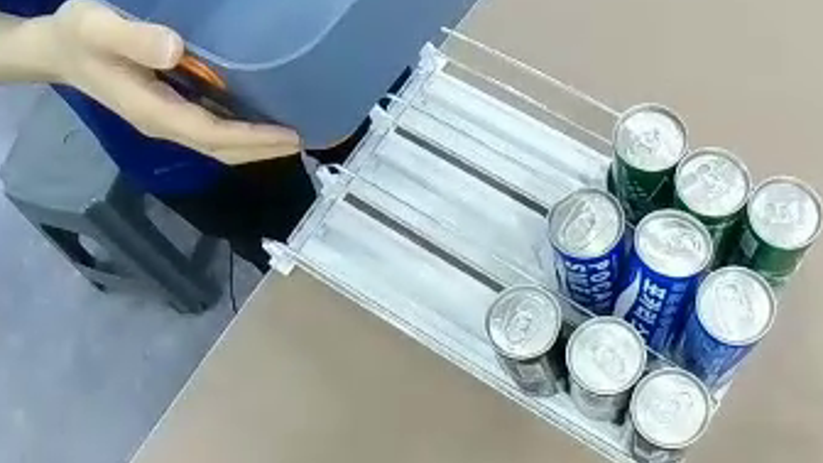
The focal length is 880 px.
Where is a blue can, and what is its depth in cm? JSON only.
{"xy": [736, 304], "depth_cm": 53.7}
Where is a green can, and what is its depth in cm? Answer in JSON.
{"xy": [780, 236], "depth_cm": 54.6}
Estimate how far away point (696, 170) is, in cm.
56.7
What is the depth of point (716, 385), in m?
0.648
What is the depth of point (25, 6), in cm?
59.0
